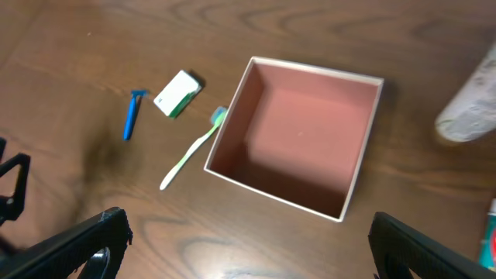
The white bottle lies roughly 32.7 cm from the fingertips.
